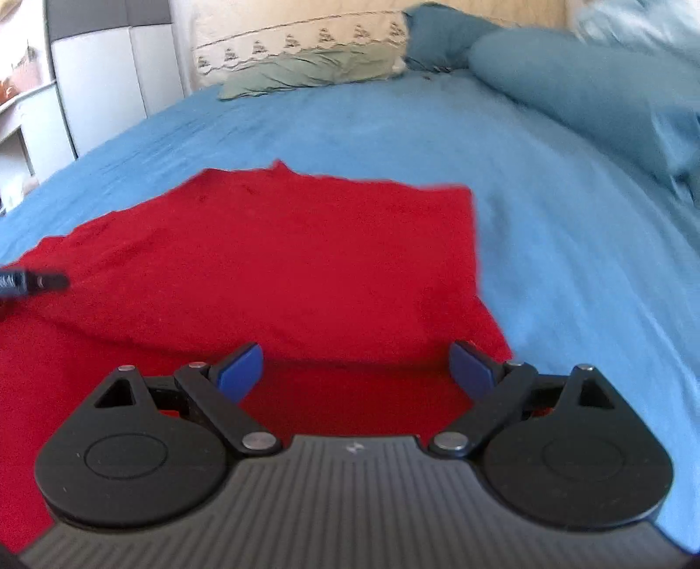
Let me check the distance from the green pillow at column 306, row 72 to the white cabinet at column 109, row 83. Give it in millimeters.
Roughly 820 mm.
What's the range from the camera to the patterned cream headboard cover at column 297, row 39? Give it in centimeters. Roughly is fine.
Roughly 112 cm.
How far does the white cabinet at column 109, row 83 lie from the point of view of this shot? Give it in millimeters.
Roughly 832 mm.
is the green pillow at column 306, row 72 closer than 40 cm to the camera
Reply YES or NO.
NO.
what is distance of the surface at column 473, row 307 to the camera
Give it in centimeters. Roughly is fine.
Roughly 15 cm.
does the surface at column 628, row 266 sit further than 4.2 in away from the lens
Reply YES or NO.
YES.
